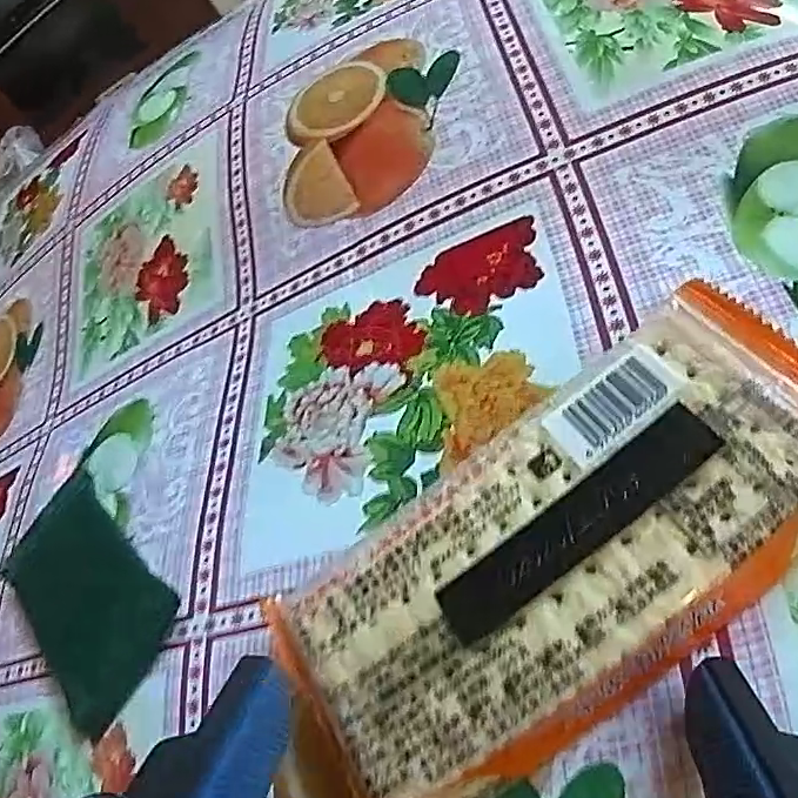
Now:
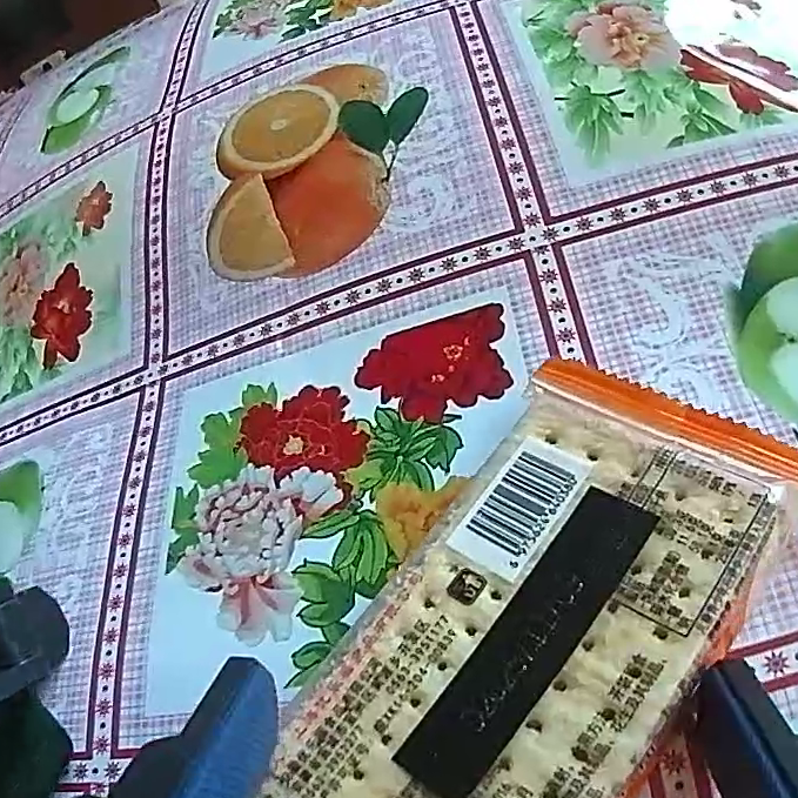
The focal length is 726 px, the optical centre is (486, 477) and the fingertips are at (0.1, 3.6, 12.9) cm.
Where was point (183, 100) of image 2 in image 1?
[252, 88]
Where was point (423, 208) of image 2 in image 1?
[462, 147]
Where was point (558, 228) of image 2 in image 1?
[576, 148]
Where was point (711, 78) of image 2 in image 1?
[699, 8]
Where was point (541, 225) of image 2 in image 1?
[561, 147]
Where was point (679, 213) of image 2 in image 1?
[677, 122]
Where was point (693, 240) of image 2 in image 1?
[691, 143]
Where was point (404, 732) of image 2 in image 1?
[452, 574]
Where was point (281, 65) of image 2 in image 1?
[334, 48]
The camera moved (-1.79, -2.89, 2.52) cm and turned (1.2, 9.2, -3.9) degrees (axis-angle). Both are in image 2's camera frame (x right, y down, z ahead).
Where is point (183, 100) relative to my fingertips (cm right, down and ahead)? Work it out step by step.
In image 1: (252, 88)
Lens distortion: too large to triangulate
Depth ≈ 24.1 cm
Right of the camera ≈ -12.0 cm
Down from the camera ≈ -14.9 cm
From the fingertips = (right, down, depth) - fingertips = (-12.0, -14.9, 24.1) - (0.1, 3.6, 12.9) = (-12.1, -18.5, 11.2) cm
Would the fingertips close on that exact spot? no
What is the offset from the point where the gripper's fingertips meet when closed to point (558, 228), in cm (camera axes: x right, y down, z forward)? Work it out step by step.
In image 1: (576, 148)
Lens distortion: too large to triangulate
Depth ≈ 18.0 cm
Right of the camera ≈ 1.9 cm
Down from the camera ≈ -6.5 cm
From the fingertips = (right, down, depth) - fingertips = (1.9, -6.5, 18.0) - (0.1, 3.6, 12.9) = (1.8, -10.1, 5.1) cm
Would the fingertips close on that exact spot? no
